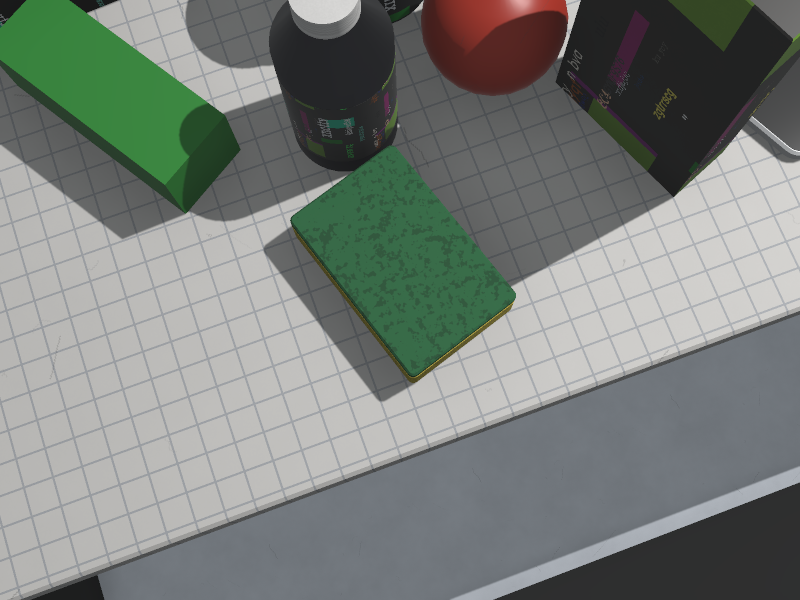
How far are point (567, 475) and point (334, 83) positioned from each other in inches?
41.89

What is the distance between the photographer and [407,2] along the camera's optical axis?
1.762 ft

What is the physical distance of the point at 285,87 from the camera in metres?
0.459

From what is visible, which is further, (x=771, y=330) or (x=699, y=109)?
(x=771, y=330)

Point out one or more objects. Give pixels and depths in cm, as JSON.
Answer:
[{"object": "sponge", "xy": [403, 263], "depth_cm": 49.7}]

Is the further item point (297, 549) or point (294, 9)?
point (297, 549)

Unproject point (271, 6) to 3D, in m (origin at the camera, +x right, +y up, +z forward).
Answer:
(-0.072, 0.165, 0.560)

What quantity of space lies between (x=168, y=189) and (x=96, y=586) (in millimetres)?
1027

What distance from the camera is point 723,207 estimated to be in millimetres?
529

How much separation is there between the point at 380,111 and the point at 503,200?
9.0cm

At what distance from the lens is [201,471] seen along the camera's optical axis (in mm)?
501

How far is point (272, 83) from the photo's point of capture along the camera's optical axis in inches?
21.62

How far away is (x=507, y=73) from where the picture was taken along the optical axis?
497 millimetres

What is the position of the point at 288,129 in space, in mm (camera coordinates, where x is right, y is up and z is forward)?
(-61, 93, 543)

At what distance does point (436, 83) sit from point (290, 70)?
127 millimetres

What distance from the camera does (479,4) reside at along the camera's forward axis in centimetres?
48.3

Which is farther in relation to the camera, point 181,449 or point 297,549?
point 297,549

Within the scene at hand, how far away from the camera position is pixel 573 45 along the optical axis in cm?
49.9
